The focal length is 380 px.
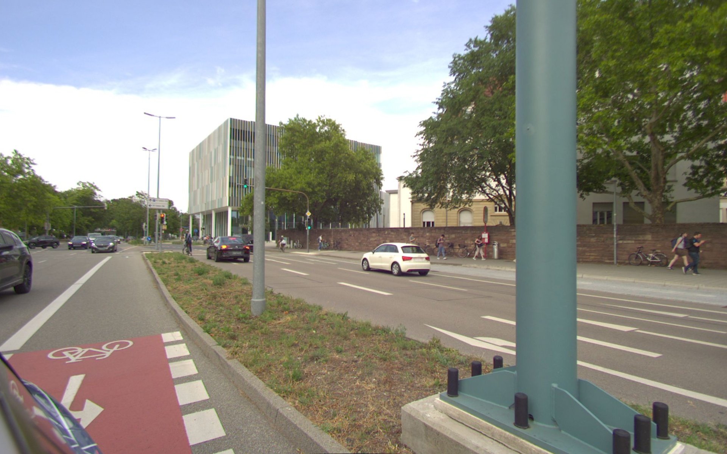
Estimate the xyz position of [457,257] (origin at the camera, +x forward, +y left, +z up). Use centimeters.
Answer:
(2818, -745, -233)

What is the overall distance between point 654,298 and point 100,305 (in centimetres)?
1474

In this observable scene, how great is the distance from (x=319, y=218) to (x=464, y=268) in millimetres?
26239

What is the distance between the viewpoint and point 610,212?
3105cm

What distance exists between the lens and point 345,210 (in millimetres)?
51104

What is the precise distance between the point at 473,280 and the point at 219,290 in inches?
407

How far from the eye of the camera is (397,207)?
75174 mm

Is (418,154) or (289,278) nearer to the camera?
(289,278)

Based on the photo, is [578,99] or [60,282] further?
[60,282]

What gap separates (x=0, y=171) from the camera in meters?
53.1

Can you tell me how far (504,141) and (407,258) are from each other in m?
10.6

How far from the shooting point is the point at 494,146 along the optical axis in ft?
70.3

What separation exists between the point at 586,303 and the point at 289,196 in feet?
105

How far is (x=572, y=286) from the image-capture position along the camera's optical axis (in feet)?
46.5

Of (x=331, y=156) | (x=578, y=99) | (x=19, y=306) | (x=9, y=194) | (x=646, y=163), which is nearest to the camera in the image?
(x=578, y=99)

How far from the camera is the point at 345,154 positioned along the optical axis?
41229 millimetres

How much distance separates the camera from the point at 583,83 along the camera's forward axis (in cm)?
208

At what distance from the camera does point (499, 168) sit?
24101 mm

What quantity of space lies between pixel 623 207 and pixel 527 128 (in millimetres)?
32949

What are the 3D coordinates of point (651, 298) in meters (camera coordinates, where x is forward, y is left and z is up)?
(11.49, -8.91, -2.14)

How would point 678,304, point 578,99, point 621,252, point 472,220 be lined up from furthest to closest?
point 472,220 → point 621,252 → point 678,304 → point 578,99

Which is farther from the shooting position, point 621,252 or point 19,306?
point 621,252

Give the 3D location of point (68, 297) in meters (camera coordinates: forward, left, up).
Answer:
(9.04, 6.93, -1.66)
